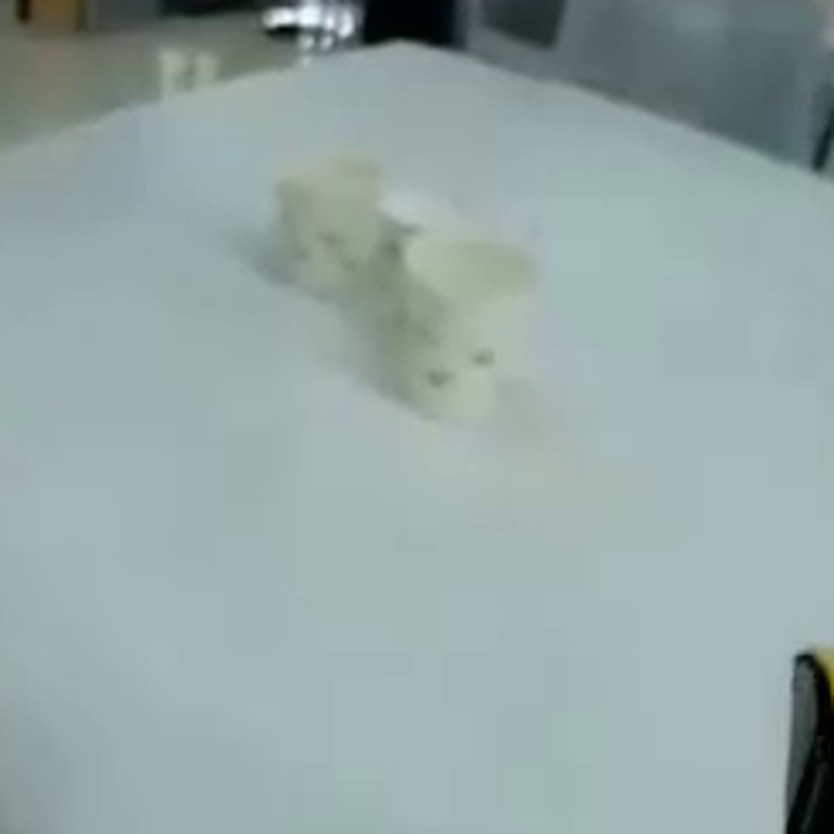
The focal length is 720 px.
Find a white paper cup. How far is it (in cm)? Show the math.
Location: (460, 281)
Edge pixels: (451, 420), (471, 239)
Size in the image = sqrt((471 - 451)^2 + (420 - 239)^2) = 182 px
True size ≈ 9.7 cm
Distance = focal length * true size / size in the image = 720 * 9.7 / 182 = 38.4 cm
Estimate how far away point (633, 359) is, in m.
0.451
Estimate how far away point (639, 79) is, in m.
1.048
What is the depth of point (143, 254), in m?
0.503
